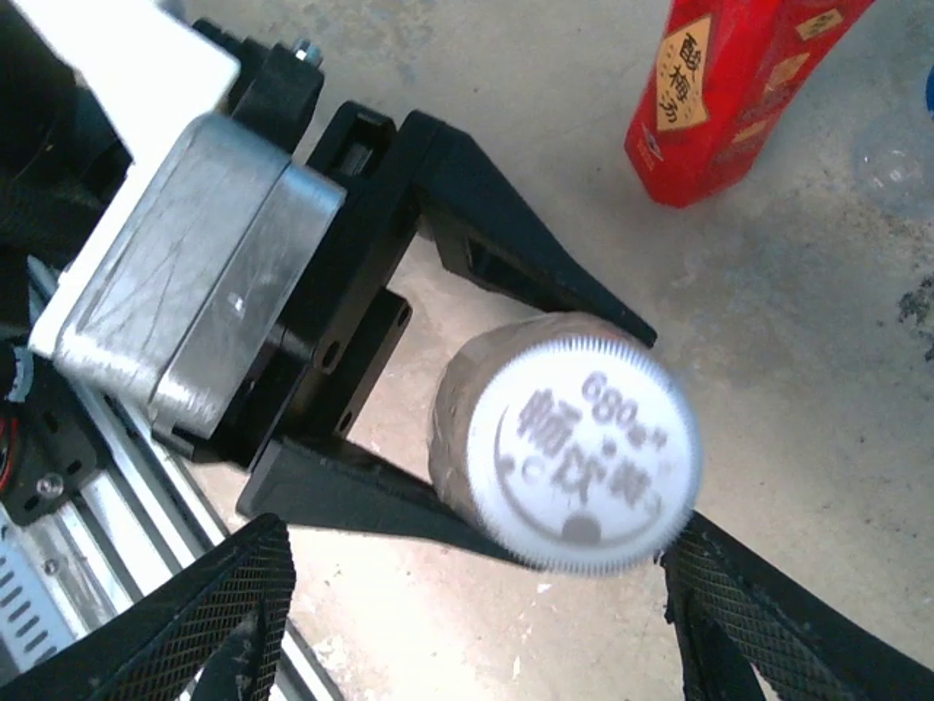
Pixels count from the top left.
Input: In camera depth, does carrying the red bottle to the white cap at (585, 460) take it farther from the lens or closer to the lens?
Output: closer
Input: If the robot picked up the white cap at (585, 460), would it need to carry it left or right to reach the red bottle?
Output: right
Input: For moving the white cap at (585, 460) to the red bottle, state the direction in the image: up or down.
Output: up
